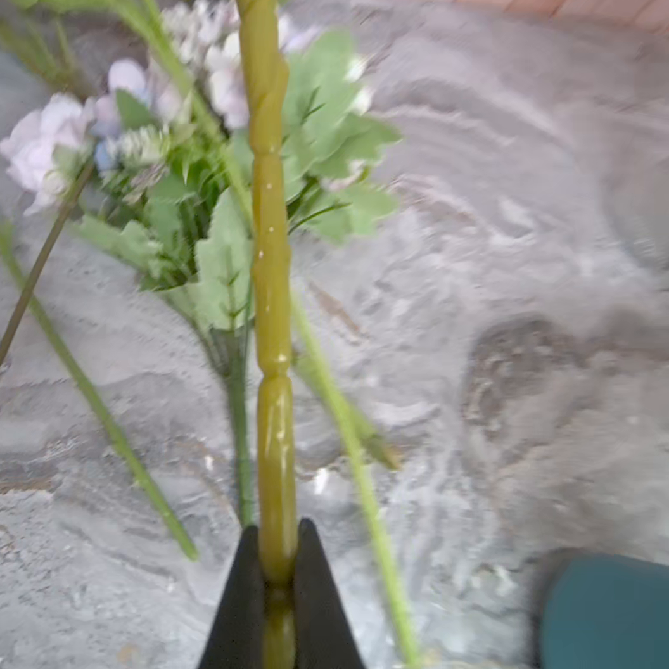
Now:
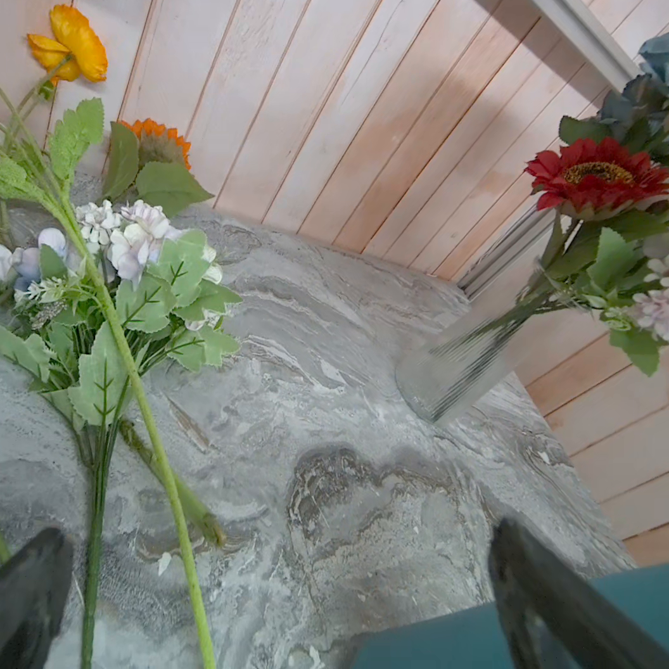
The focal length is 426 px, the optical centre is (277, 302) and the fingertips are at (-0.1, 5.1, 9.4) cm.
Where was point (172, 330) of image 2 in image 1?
[304, 191]
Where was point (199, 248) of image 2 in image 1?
[340, 62]
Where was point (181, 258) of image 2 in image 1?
[314, 82]
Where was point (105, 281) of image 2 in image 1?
[216, 129]
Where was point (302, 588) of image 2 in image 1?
[486, 501]
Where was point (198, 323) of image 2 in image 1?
[343, 181]
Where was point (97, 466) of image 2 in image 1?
[233, 376]
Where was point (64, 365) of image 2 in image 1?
[175, 256]
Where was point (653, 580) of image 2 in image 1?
out of view
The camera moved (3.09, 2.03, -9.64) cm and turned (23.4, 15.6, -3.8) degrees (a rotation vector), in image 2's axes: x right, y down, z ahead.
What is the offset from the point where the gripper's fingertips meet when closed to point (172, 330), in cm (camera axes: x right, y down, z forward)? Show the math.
Same point in image 1: (304, 191)
Lens distortion: small, but non-square pixels can throw off triangulation
Estimated depth ≈ 34.6 cm
Right of the camera ≈ -8.5 cm
Down from the camera ≈ 2.1 cm
Offset = (right, down, depth) − fingertips = (-8.5, 2.1, 34.6) − (-0.1, 5.1, 9.4) = (-8.4, -3.0, 25.2) cm
Between the fingers? no
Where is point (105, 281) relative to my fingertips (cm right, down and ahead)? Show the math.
Same point in image 1: (216, 129)
Lens distortion: small, but non-square pixels can throw off triangulation
Estimated depth ≈ 31.7 cm
Right of the camera = (x − centre x) × depth / focal length = (105 − 277) × 31.7 / 426 = -12.8 cm
Down from the camera = (y − centre y) × depth / focal length = (281 − 302) × 31.7 / 426 = -1.6 cm
Offset = (right, down, depth) − fingertips = (-12.8, -1.6, 31.7) − (-0.1, 5.1, 9.4) = (-12.7, -6.7, 22.3) cm
Between the fingers? no
